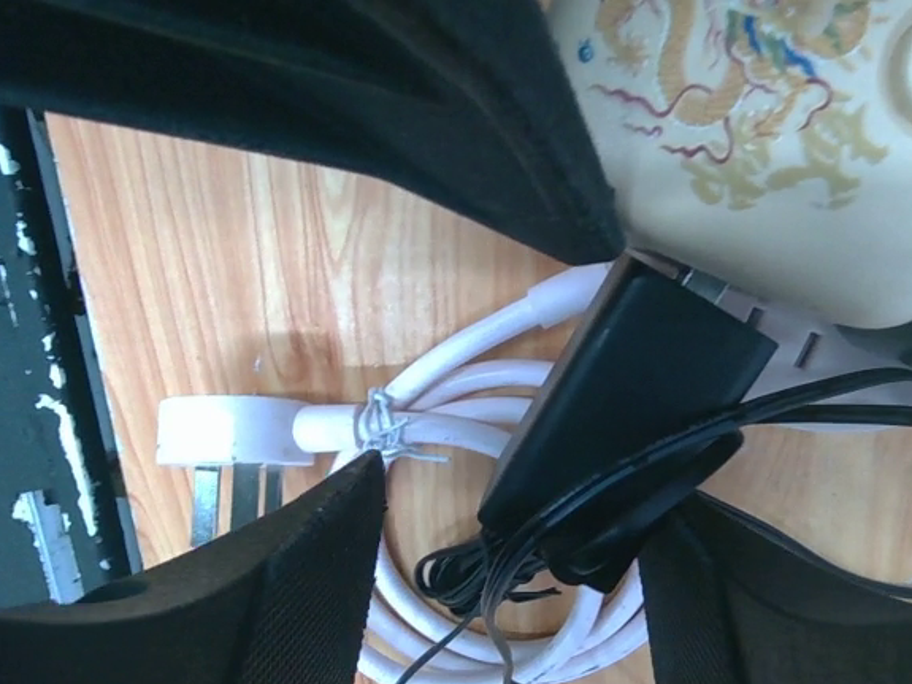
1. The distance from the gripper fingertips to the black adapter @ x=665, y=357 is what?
Measured from the fingertips, the black adapter @ x=665, y=357 is 59 millimetres away.
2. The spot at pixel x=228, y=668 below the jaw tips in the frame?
Yes.
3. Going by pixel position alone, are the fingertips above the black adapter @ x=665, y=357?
No.
